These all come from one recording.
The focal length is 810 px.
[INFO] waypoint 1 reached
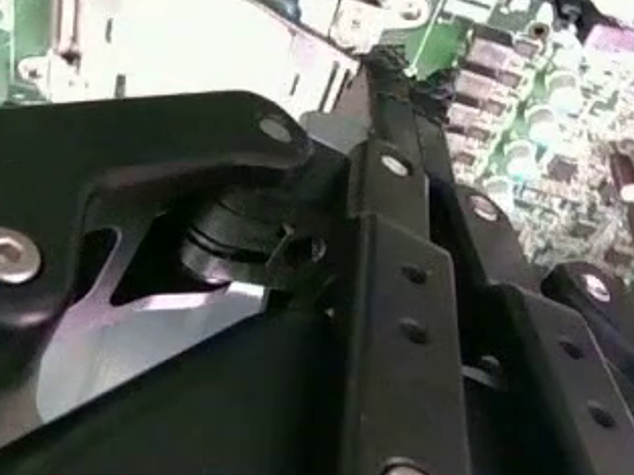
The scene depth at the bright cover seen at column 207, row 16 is 19.6 cm.
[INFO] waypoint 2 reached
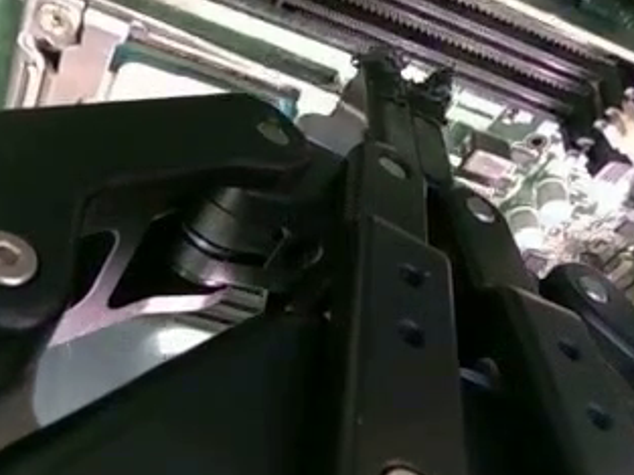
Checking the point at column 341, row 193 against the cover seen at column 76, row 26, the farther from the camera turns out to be the cover seen at column 76, row 26.
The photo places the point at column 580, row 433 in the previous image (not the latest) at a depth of 7.9 cm.
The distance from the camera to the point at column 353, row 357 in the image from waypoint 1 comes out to 7.6 cm.
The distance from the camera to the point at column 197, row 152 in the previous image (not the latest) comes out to 9.9 cm.
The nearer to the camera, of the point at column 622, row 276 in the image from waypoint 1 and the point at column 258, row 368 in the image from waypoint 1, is the point at column 258, row 368 in the image from waypoint 1.
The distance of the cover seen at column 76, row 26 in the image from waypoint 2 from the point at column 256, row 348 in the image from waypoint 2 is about 11.1 cm.
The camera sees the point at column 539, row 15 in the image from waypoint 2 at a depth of 12.6 cm.
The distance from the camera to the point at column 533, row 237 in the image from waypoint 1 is 25.1 cm.
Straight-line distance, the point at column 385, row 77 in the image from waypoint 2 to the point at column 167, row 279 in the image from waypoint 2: 6.3 cm.
